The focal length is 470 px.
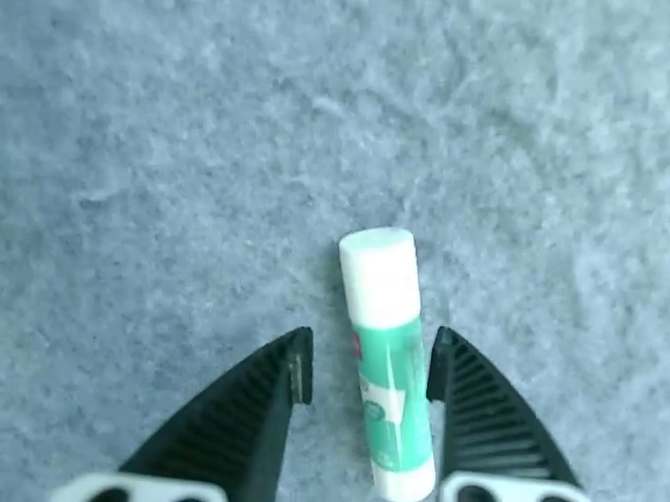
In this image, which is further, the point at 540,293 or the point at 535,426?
the point at 540,293

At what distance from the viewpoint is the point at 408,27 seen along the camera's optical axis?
11.6 centimetres

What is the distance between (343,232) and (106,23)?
3.10 inches

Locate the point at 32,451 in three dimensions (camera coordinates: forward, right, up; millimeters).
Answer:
(158, -106, -67)

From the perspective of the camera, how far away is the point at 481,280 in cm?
13.9

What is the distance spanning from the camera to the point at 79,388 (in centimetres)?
15.0

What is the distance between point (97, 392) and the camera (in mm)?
151

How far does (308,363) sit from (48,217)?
84 mm

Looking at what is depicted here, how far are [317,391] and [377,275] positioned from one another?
0.171ft

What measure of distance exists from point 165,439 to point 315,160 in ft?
0.248

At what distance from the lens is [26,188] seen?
0.129 meters

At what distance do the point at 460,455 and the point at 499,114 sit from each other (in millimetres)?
84

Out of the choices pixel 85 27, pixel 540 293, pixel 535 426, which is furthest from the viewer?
pixel 540 293

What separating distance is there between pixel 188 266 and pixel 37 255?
0.043 m

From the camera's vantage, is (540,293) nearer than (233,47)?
No

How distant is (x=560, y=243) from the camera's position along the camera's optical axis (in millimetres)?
135

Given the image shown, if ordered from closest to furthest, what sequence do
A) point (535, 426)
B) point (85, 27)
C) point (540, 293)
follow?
point (535, 426), point (85, 27), point (540, 293)

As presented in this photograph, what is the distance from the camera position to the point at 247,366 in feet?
0.350

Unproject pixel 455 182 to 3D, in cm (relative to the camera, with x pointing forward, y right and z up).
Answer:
(12.9, 3.0, 1.9)

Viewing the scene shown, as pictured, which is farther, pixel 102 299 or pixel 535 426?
pixel 102 299

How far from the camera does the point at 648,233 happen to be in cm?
13.4

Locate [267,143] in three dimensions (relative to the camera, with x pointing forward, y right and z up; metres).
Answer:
(0.125, -0.021, 0.029)

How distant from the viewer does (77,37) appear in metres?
0.116
